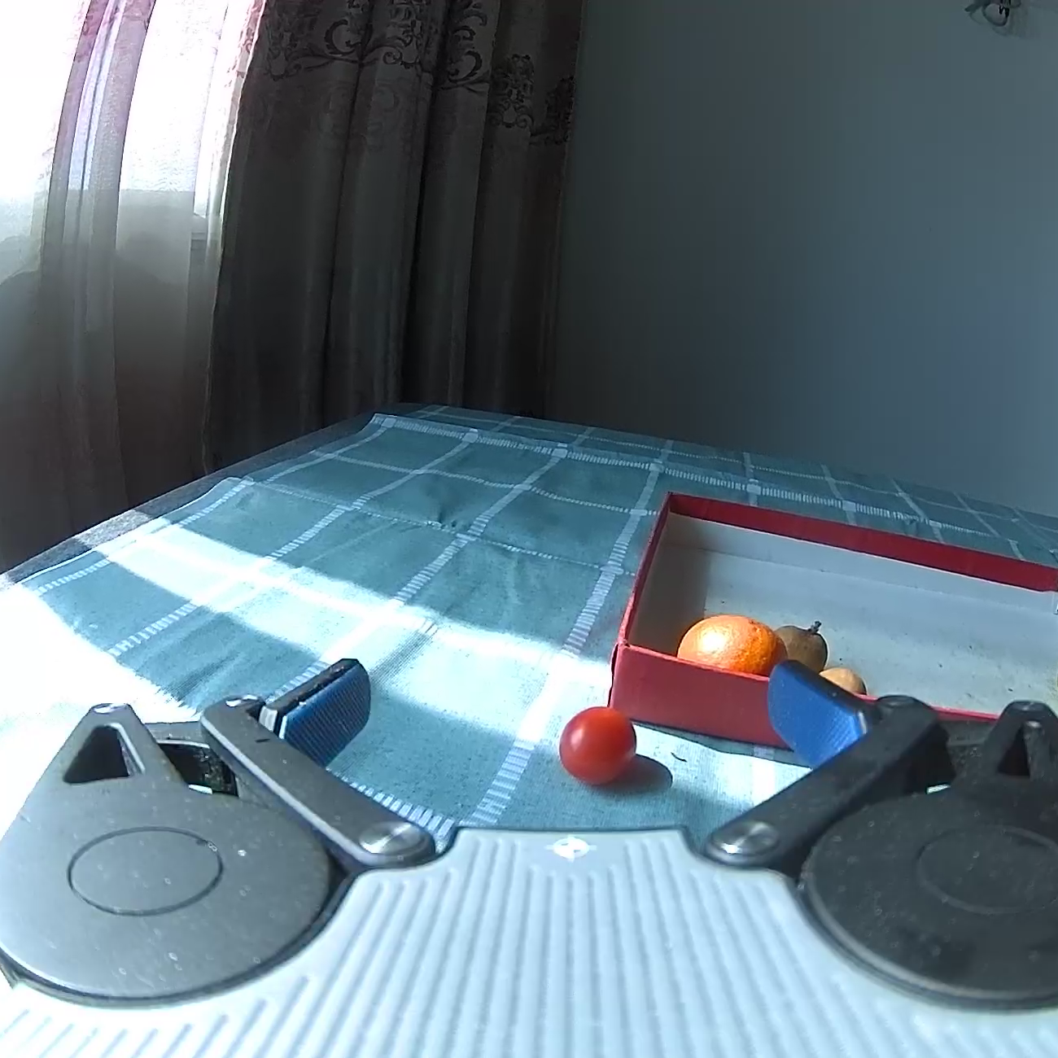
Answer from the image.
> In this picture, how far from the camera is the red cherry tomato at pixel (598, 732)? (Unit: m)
That's 0.191 meters.
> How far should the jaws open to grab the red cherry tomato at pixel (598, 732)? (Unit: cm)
Approximately 2.5 centimeters.
